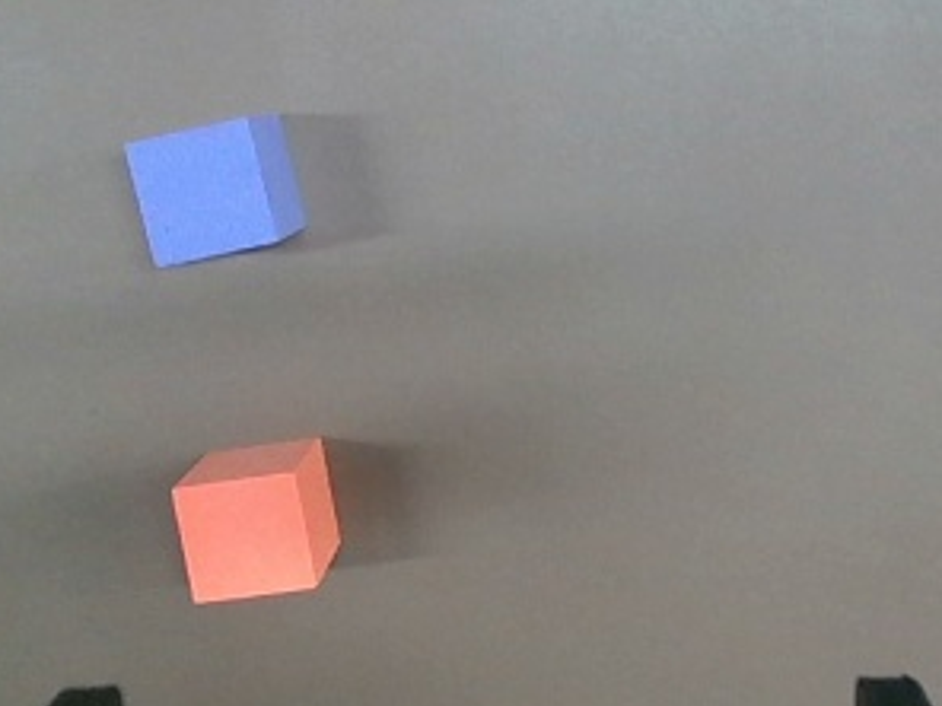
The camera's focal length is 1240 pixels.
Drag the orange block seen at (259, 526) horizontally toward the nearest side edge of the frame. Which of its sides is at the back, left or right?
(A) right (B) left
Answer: A
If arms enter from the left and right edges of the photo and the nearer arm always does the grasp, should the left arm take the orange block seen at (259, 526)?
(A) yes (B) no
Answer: A
